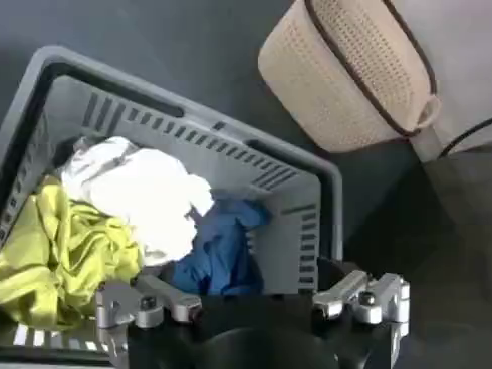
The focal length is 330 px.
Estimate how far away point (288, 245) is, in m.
0.534
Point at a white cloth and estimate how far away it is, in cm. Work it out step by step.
Position in the image: (137, 183)
Endpoints: (92, 147), (192, 237)
Size in pixels = sqrt((192 - 92)^2 + (237 - 147)^2) = 135 px
Physical size: about 19.1 cm
Distance = focal length * physical size / size in pixels = 330 * 19.1 / 135 = 46.7 cm
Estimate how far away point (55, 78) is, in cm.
36.8
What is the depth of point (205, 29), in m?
0.759
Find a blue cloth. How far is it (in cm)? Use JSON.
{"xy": [217, 271], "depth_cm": 52.2}
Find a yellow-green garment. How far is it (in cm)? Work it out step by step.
Position in the image: (69, 249)
Endpoints: (26, 324), (98, 211)
Size in pixels = sqrt((98 - 26)^2 + (324 - 211)^2) = 134 px
Physical size: about 15.1 cm
Distance = focal length * physical size / size in pixels = 330 * 15.1 / 134 = 37.2 cm
